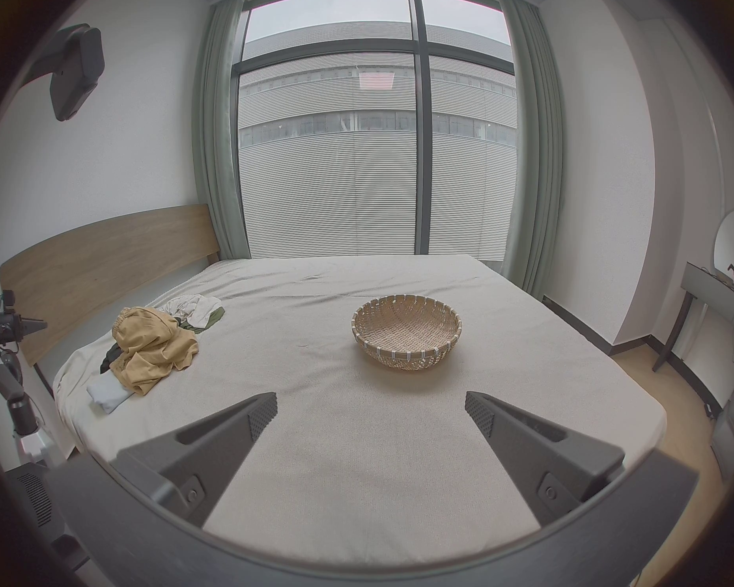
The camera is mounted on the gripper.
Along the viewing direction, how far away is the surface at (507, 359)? 43.0 cm
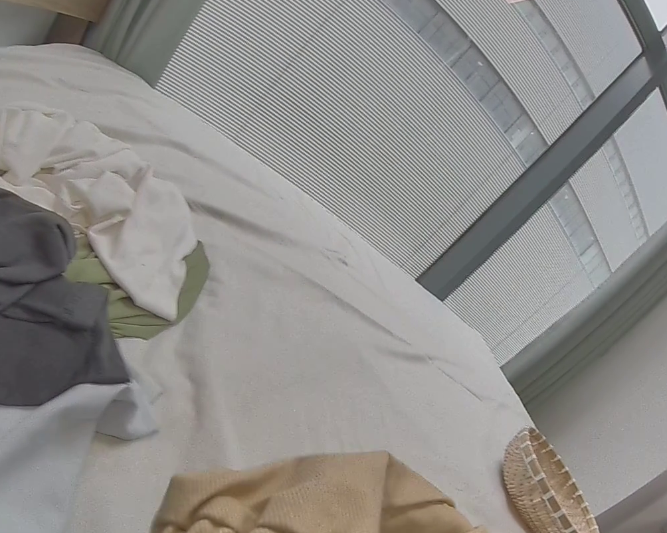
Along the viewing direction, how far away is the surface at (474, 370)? 94.0 cm
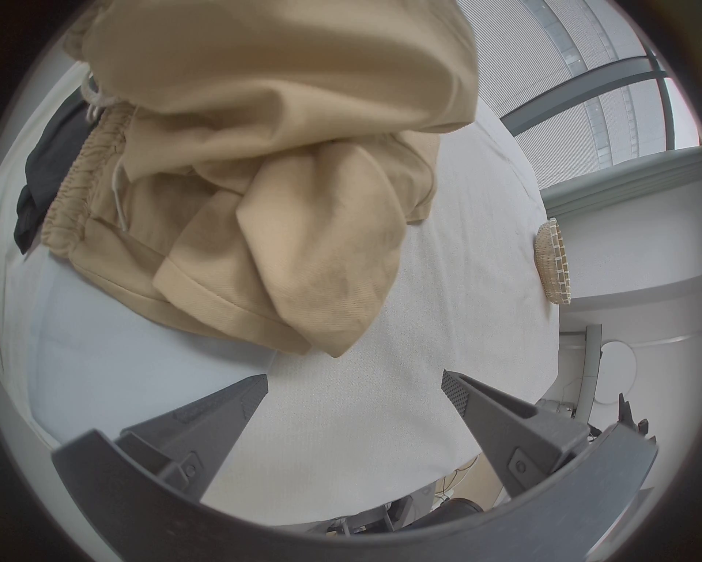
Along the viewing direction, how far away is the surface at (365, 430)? 12.9 cm
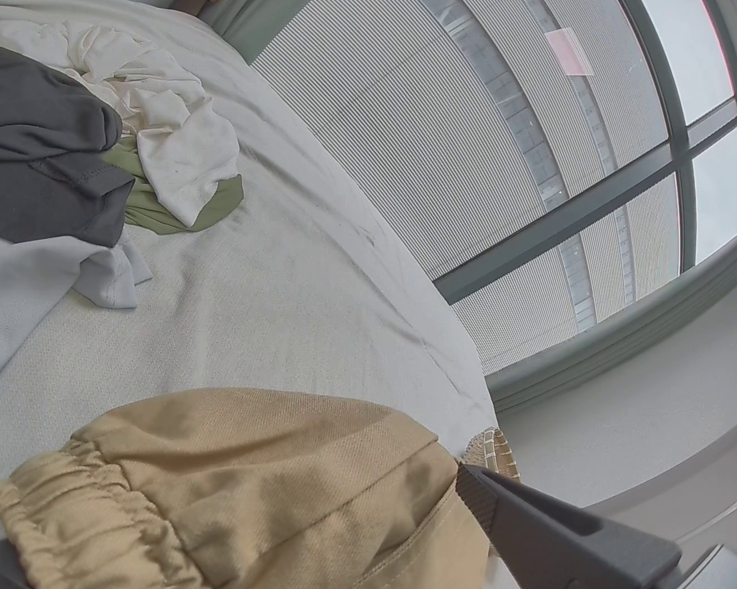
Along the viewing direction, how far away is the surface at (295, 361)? 27.0 cm
